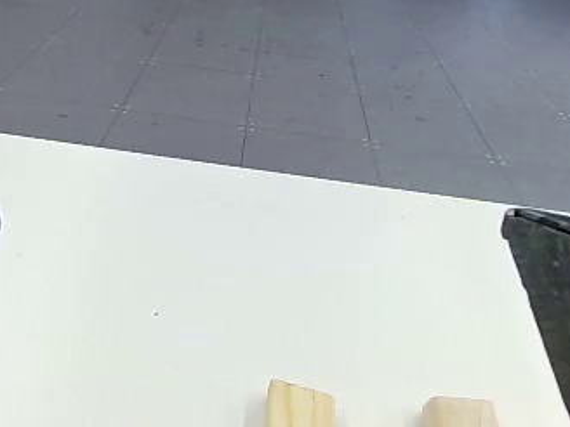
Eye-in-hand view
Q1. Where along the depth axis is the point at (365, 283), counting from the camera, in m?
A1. In this image, the depth of the point at (365, 283) is roughly 0.382 m.

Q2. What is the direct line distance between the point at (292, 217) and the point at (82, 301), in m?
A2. The direct distance between the point at (292, 217) and the point at (82, 301) works out to 0.173 m.

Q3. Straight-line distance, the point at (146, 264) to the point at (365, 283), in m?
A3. The vector from the point at (146, 264) to the point at (365, 283) has a length of 0.156 m.

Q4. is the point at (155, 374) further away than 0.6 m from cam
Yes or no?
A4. No.

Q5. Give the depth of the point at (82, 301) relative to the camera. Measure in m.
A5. The image puts the point at (82, 301) at a depth of 0.330 m.

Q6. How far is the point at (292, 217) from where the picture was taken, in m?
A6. Along the camera's viewing axis, the point at (292, 217) is 0.426 m out.

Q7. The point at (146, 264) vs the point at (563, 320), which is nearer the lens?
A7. Of the point at (146, 264) and the point at (563, 320), the one in front from the camera's view is the point at (563, 320).

